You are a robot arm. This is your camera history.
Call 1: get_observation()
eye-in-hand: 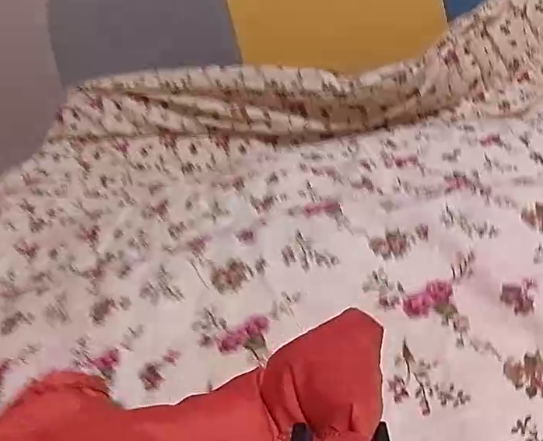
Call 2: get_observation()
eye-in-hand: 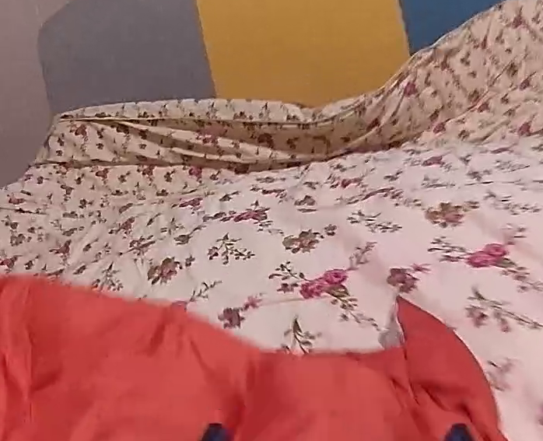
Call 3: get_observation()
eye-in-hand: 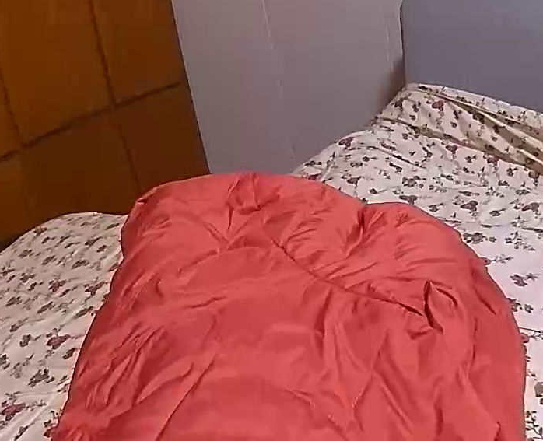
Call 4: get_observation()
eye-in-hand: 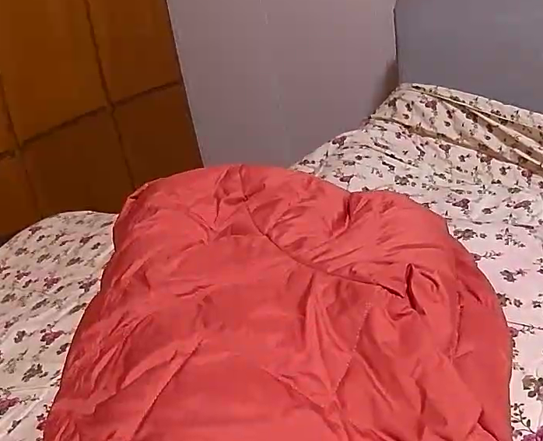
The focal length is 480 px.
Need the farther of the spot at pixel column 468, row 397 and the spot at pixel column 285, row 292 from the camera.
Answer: The spot at pixel column 285, row 292.
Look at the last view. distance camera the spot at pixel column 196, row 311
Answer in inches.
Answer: About 9.8 in.
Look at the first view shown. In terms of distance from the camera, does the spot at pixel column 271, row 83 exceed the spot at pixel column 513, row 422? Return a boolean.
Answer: True
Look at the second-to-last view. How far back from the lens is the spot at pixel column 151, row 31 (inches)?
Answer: About 65.4 in.
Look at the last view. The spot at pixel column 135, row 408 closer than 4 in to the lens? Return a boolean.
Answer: False
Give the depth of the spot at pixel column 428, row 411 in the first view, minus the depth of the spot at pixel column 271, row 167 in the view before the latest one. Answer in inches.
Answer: -65.2 in.
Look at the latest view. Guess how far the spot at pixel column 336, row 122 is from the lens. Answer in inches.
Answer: About 63.6 in.
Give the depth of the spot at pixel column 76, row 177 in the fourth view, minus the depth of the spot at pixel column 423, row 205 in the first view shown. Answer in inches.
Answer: 44.5 in.
